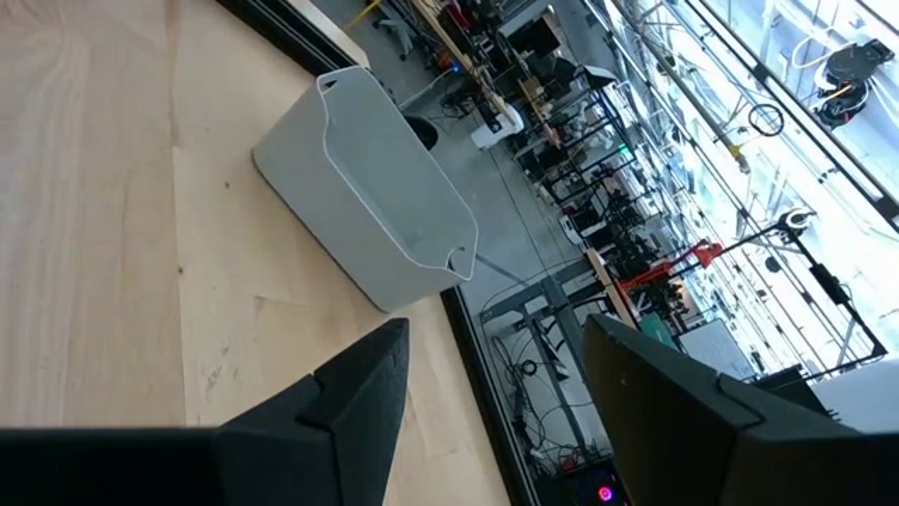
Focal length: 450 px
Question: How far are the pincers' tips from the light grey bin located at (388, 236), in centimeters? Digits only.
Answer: 25.2

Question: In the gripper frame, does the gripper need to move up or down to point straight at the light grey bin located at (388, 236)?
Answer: down

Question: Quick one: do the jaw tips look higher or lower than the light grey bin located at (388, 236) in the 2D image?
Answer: lower

